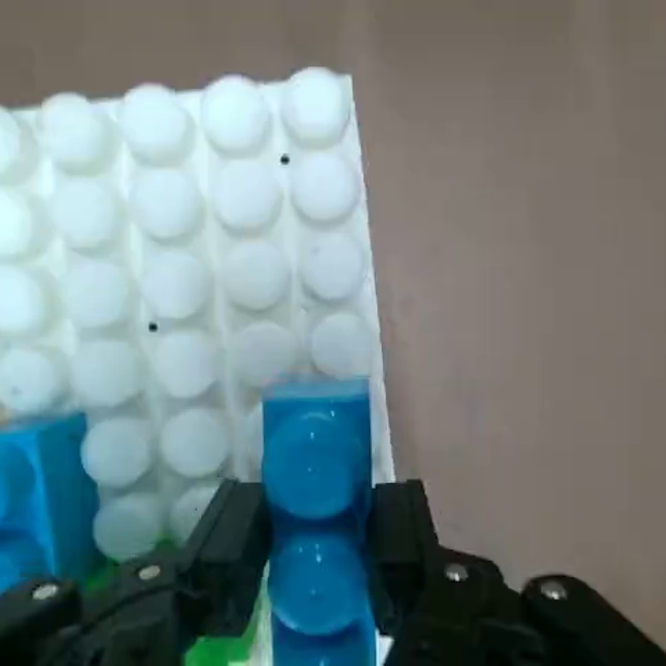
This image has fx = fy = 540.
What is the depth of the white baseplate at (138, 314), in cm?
21.8
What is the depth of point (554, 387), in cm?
25.3
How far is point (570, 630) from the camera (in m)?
0.085
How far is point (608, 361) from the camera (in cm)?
25.3
